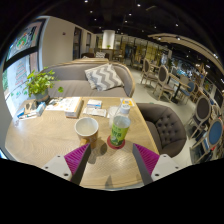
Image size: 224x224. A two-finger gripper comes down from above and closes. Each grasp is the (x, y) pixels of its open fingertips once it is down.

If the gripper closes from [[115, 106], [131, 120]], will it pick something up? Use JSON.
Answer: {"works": true}

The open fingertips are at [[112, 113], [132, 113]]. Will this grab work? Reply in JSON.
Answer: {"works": true}

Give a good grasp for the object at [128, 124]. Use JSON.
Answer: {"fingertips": [[114, 111], [130, 116]]}

